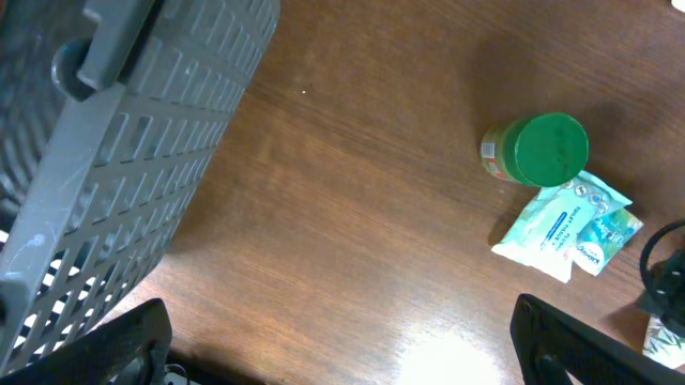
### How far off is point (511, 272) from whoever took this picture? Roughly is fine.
40 centimetres

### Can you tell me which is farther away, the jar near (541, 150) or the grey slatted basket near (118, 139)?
The jar

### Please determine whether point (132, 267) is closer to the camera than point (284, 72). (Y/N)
Y

